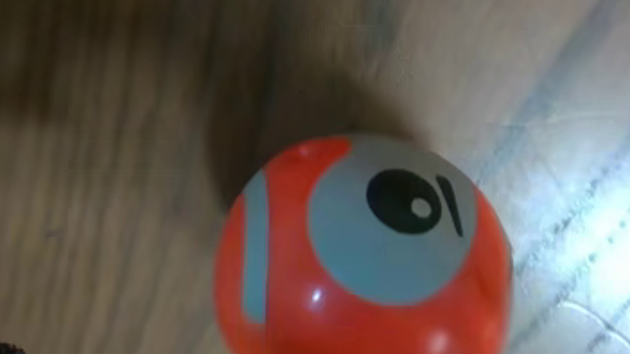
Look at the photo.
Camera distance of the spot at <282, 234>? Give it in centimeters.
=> 9.4 centimeters
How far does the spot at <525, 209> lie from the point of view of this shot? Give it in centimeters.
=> 14.2 centimeters
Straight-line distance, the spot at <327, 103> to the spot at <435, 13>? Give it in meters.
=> 0.031 meters
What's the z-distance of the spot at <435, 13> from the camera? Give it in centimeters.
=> 12.9 centimeters
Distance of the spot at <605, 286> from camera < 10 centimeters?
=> no
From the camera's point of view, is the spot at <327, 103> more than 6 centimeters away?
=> yes
